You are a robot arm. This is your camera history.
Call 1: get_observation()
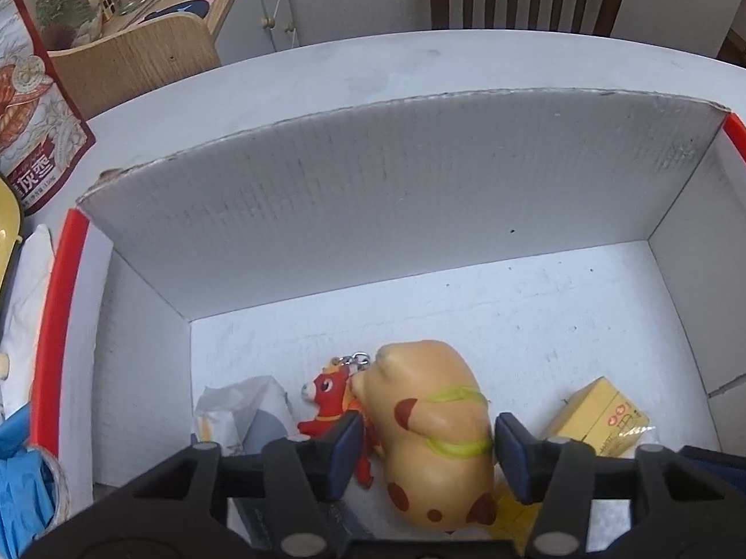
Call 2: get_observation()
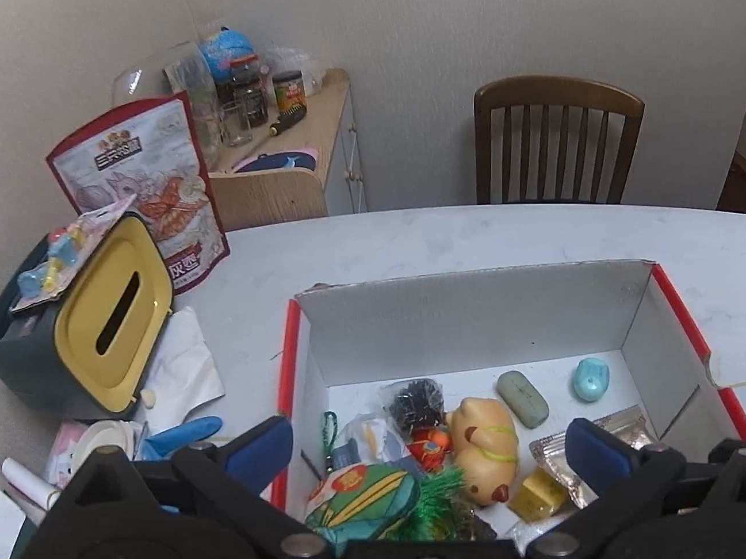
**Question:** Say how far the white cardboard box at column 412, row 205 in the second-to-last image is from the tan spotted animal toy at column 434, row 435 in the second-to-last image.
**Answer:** 9.4 cm.

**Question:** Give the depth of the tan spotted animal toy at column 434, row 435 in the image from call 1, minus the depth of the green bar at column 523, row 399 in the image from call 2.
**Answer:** -19.4 cm.

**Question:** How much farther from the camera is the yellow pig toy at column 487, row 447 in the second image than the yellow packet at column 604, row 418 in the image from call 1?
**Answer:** 11.1 cm.

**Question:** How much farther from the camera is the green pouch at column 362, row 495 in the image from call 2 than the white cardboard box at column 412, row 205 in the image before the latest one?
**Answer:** 3.6 cm.

